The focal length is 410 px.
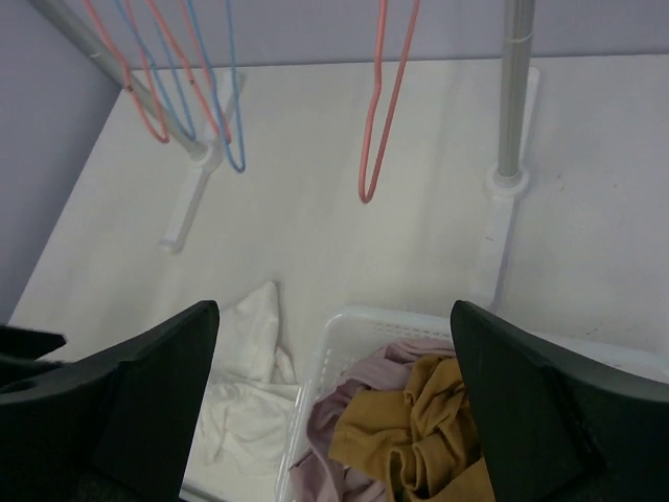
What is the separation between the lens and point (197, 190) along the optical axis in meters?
0.70

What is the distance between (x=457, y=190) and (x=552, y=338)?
25.1 cm

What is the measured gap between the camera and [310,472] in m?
0.40

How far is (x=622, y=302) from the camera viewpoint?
47.1 centimetres

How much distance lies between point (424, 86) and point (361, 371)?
47.3 cm

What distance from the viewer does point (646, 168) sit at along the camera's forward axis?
51.5cm

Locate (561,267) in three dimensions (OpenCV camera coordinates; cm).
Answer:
(27.6, 1.4, 50.3)

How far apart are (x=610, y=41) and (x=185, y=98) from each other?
73.2 centimetres

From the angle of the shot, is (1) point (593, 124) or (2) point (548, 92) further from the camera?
(2) point (548, 92)

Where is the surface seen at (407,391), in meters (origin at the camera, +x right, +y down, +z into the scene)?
(0.067, 0.132, 0.398)

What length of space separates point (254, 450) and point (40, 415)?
1.678 feet

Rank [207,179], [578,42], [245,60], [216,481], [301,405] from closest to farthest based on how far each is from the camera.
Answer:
[301,405] < [216,481] < [578,42] < [207,179] < [245,60]

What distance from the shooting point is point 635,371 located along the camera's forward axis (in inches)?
14.21

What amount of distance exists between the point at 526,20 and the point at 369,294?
1.171 ft

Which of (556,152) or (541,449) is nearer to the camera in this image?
(541,449)

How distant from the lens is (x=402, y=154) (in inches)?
24.62

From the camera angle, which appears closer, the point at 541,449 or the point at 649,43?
the point at 541,449

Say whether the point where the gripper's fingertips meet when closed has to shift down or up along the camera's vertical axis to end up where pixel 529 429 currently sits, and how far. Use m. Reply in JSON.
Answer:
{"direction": "down", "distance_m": 0.019}

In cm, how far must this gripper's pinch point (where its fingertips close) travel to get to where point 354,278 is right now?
42.9

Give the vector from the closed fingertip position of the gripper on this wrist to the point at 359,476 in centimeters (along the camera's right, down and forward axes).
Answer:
(2.1, 18.7, 23.0)

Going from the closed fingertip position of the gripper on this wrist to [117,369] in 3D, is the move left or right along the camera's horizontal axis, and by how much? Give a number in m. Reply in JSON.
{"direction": "left", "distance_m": 0.044}

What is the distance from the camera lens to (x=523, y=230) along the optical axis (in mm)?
533

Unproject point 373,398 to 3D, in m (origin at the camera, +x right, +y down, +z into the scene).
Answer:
(0.034, 0.140, 0.400)

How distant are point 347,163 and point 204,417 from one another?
0.43 meters

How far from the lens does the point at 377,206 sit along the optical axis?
1.992 feet

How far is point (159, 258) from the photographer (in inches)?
27.22

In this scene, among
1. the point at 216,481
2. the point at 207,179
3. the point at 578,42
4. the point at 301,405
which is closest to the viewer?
the point at 301,405
